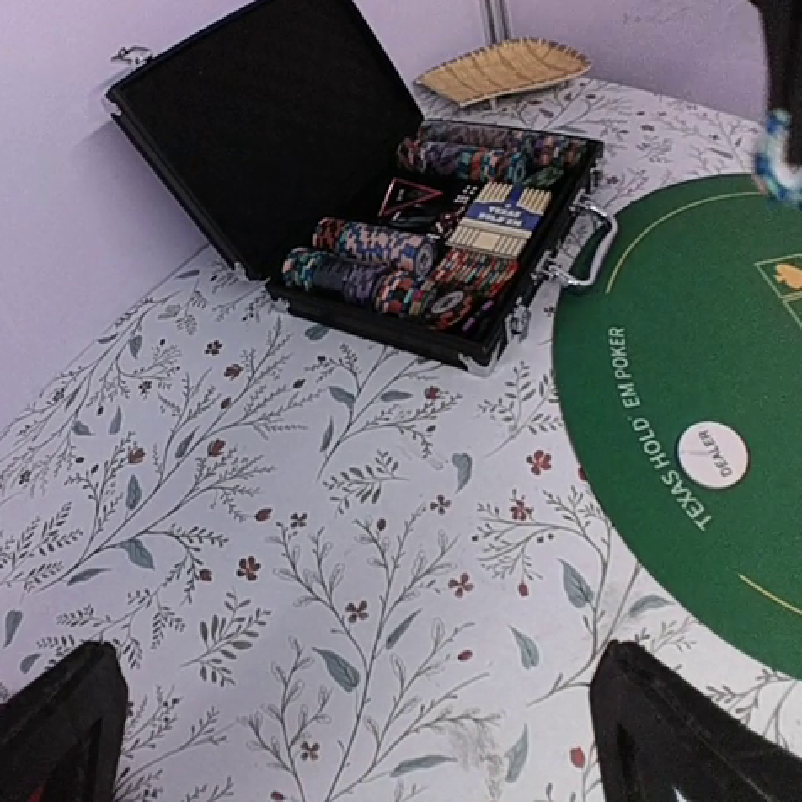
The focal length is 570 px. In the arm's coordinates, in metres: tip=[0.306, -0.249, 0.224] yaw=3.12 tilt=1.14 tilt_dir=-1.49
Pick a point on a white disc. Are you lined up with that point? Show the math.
White disc: at (715, 457)
Where the gripper would land, going straight down: (454, 746)
Offset right in the image: about 0.180 m
Offset up in the image: about 0.145 m
Image right, in the arm's axes = (cos(yaw), sin(yaw)) = (cos(3.12), sin(3.12)) = (-1.000, 0.022)
Image up, in the arm's axes = (-sin(yaw), cos(yaw)) = (-0.022, -1.000)
Move = offset right * image right + offset up * image up = 0.180 * (-1.000, 0.022) + 0.145 * (-0.022, -1.000) = (-0.183, -0.141) m
Target = tip + move = (0.306, -0.249) + (-0.183, -0.141) = (0.123, -0.390) m
Distance to move = sqrt((-0.183)^2 + (-0.141)^2) = 0.231 m
Lined up (within 0.02 m)? 0.231 >= 0.02, so no
